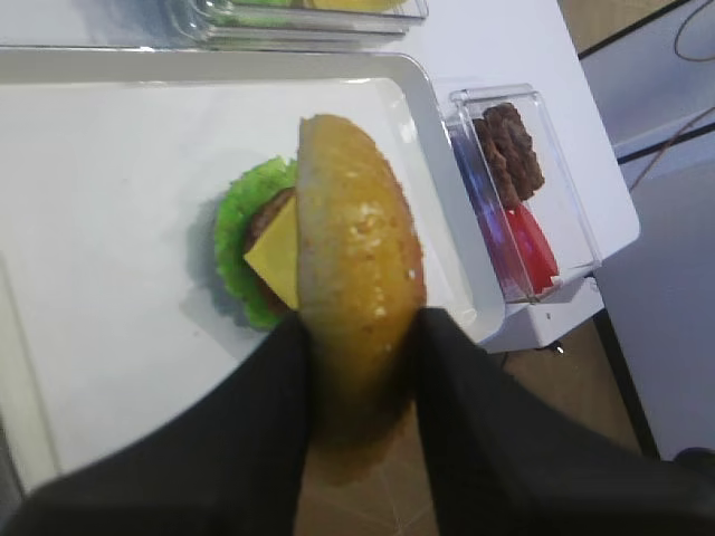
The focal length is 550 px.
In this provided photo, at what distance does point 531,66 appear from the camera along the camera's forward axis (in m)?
0.64

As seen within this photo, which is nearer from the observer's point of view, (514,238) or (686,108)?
(514,238)

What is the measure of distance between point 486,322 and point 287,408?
40.2cm

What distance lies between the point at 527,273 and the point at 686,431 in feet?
5.49

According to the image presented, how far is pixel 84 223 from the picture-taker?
0.30 meters

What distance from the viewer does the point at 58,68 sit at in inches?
11.69

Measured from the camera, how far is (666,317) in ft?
5.45

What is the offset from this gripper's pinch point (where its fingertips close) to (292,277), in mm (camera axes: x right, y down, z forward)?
(-39, -8, 191)

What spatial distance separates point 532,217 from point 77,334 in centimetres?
38.5

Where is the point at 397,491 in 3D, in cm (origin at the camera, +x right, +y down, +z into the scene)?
(9.2, 60.6, 133.9)

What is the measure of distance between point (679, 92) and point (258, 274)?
126.1 cm

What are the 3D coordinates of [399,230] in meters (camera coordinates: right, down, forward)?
(0.008, -0.002, 0.111)

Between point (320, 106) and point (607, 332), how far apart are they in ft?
5.93

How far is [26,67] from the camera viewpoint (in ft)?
0.94

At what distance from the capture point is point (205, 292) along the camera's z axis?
32.8 cm

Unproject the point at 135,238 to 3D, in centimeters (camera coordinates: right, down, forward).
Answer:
(-12.6, -0.2, 31.1)

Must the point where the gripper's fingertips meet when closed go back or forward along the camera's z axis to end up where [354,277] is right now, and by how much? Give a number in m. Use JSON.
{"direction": "back", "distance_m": 0.018}

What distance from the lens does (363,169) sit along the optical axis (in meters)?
0.11

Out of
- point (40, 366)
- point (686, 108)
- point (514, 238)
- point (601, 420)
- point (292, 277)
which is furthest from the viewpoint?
point (601, 420)

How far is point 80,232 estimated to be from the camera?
29.4cm

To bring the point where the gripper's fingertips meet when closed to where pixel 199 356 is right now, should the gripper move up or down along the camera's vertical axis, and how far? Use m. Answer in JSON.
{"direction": "down", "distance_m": 0.038}

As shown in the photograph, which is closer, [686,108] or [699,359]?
[686,108]

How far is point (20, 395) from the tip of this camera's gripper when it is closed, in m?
0.21

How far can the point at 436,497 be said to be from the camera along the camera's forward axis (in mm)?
100

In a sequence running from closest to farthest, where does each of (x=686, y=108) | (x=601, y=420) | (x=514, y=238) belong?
1. (x=514, y=238)
2. (x=686, y=108)
3. (x=601, y=420)

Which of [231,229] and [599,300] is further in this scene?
[599,300]

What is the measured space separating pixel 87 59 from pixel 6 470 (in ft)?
0.68
